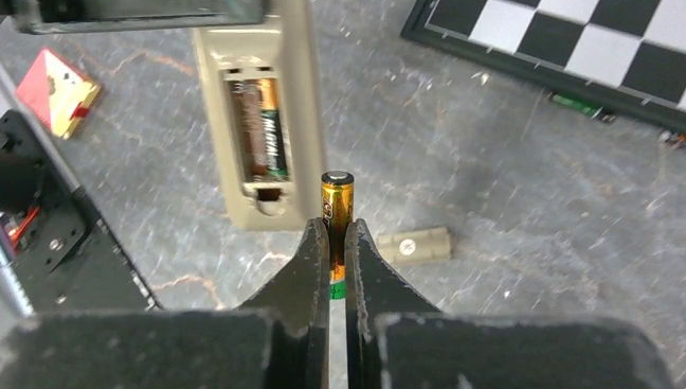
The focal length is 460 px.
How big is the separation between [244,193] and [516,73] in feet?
0.723

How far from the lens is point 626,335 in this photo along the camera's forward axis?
0.112 feet

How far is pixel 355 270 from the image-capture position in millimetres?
100

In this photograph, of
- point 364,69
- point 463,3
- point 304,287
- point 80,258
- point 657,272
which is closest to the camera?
point 304,287

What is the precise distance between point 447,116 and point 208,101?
0.214 metres

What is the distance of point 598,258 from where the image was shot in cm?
30.3

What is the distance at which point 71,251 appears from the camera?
454mm

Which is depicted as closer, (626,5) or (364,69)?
(626,5)

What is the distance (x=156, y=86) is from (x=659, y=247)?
449mm

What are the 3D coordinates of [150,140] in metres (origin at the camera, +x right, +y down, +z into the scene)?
(-0.189, -0.053, 0.450)

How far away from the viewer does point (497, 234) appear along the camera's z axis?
1.072 feet

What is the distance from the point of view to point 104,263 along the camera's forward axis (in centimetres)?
44.3

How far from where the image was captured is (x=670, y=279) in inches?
11.33

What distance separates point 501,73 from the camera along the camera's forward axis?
34.2 cm

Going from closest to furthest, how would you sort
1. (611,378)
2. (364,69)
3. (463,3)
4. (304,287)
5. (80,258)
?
1. (611,378)
2. (304,287)
3. (463,3)
4. (364,69)
5. (80,258)

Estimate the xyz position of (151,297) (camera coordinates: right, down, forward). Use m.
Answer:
(-0.175, 0.094, 0.422)

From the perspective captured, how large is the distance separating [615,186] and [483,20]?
0.488 feet

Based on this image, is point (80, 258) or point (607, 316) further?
point (80, 258)

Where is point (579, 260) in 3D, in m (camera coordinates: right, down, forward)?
(0.159, 0.044, 0.307)

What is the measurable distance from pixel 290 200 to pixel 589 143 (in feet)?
0.744

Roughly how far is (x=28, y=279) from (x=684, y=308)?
22.29 inches

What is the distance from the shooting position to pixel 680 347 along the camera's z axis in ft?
0.923

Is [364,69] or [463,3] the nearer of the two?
[463,3]
